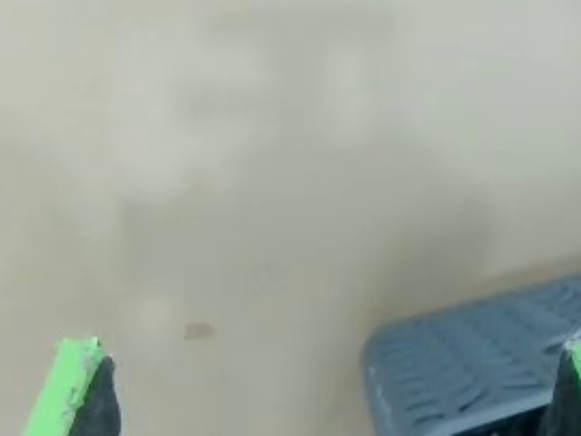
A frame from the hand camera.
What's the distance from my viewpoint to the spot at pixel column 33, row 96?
The depth of the spot at pixel column 33, row 96 is 32.8 centimetres.

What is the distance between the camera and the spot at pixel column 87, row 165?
As far as I can tell, the spot at pixel column 87, row 165 is 33.5 centimetres from the camera.

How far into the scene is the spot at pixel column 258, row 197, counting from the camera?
From where the picture was taken, the spot at pixel column 258, row 197 is about 34.2 centimetres away.

